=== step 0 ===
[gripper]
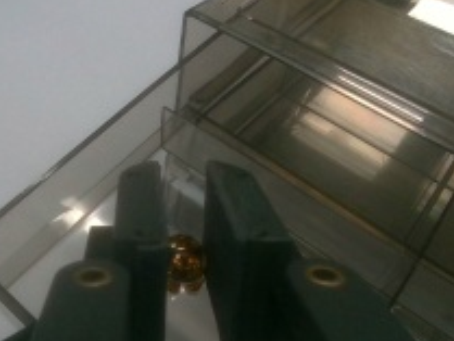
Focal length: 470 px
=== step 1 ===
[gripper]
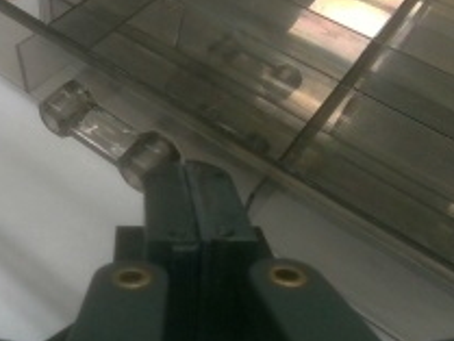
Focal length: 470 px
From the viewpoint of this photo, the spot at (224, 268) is 7.9 cm away.
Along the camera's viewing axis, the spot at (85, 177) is 19.6 cm out.
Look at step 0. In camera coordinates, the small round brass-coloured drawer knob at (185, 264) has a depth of 9.9 cm.
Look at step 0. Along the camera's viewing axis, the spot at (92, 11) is 29.9 cm out.
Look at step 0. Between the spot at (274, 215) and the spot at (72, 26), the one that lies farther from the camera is the spot at (72, 26).
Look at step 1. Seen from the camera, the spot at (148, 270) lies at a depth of 7.2 cm.
